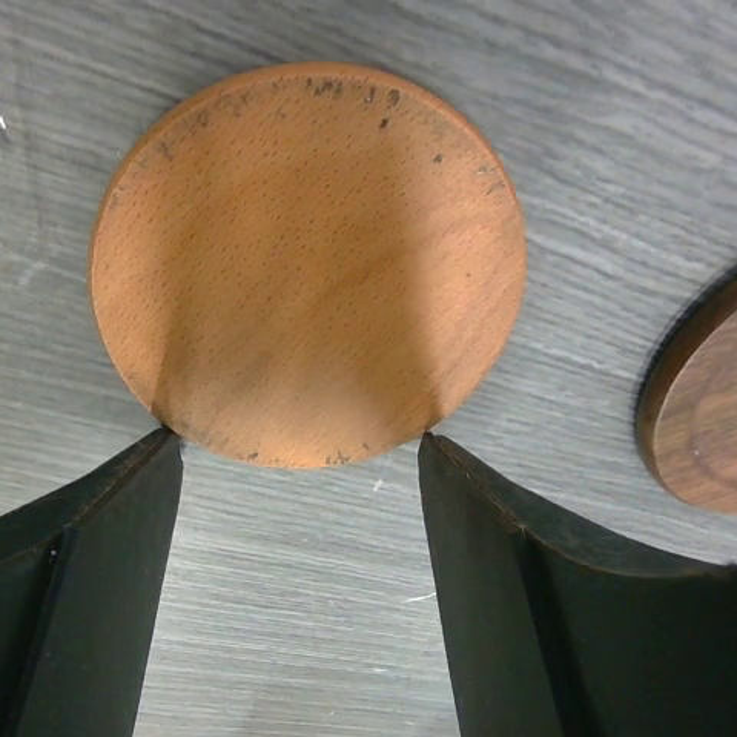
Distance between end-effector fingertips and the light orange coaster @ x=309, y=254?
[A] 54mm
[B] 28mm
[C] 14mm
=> [A] 54mm
